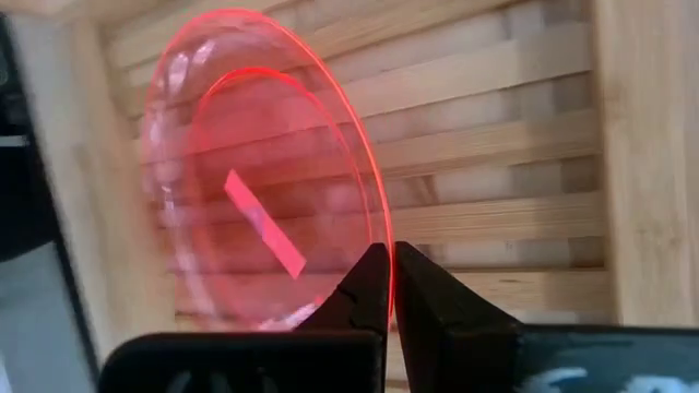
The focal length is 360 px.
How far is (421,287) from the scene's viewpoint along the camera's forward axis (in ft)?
0.24

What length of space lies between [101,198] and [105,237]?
26 millimetres

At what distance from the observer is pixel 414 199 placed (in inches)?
5.61

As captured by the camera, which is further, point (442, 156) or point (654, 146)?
point (442, 156)

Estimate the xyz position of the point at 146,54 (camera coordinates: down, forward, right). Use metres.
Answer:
(-0.076, 0.185, -0.110)

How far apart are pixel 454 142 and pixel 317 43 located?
7.1 centimetres

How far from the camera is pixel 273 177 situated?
16.1cm

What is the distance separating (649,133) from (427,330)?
8.6 cm

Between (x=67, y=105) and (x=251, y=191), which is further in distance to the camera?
(x=67, y=105)

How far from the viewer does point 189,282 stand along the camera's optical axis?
19.9 cm

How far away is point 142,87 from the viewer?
0.19 meters

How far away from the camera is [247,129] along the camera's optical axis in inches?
6.40

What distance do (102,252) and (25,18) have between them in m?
0.16

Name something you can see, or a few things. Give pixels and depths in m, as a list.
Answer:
- round translucent pink plastic plate [262,174]: 0.164 m

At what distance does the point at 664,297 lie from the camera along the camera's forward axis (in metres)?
0.10

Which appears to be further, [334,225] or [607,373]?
[334,225]

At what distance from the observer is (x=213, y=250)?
188mm

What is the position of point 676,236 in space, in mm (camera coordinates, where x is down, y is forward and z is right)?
(11, 99, 90)
